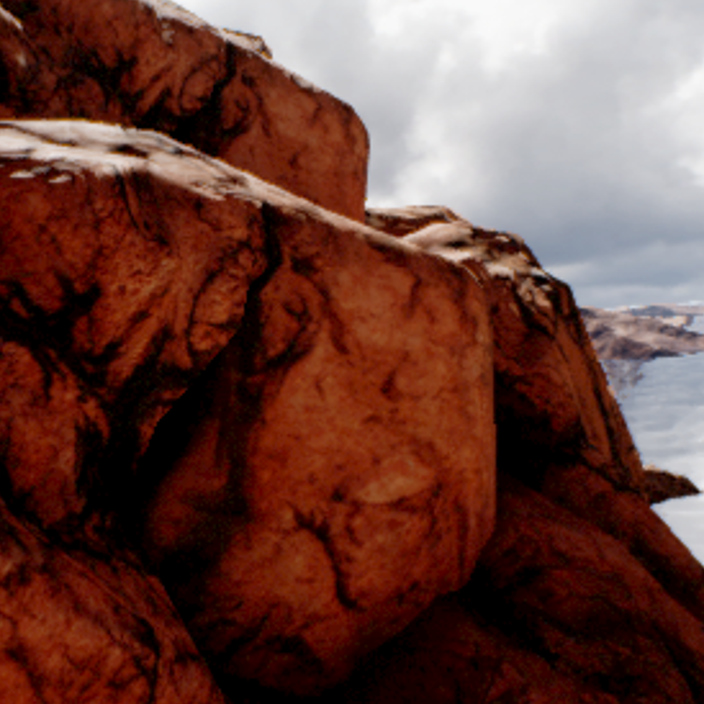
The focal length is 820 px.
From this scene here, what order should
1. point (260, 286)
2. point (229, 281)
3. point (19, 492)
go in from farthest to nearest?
point (260, 286) > point (229, 281) > point (19, 492)

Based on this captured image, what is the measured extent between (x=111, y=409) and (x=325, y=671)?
8.23 m

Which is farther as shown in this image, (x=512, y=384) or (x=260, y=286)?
(x=512, y=384)

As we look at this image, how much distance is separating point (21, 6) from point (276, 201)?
1403 cm

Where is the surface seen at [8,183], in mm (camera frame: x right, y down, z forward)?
(-6160, -3009, 14099)

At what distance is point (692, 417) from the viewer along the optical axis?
7866 centimetres

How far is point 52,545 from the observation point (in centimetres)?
1233

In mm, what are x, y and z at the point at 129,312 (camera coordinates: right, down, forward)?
(-4103, -731, 14630)

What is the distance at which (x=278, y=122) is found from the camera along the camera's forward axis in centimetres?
3304

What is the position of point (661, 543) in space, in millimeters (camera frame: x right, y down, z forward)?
(9886, 6224, 27974)

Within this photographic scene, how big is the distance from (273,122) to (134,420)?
20924 mm

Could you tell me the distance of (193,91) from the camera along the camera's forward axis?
96.9 feet

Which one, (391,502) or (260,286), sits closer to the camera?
(260,286)

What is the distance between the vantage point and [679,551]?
28020mm

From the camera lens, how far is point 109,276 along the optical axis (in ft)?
47.3

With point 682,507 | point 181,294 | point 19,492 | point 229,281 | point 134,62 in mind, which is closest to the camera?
point 19,492

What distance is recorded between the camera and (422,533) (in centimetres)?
2004

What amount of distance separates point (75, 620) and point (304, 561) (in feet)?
23.9

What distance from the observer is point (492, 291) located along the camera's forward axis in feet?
97.6

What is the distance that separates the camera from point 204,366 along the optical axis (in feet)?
52.8

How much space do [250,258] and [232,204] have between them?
1.22 m

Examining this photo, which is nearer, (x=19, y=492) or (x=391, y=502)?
(x=19, y=492)

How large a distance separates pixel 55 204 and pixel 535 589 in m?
14.5
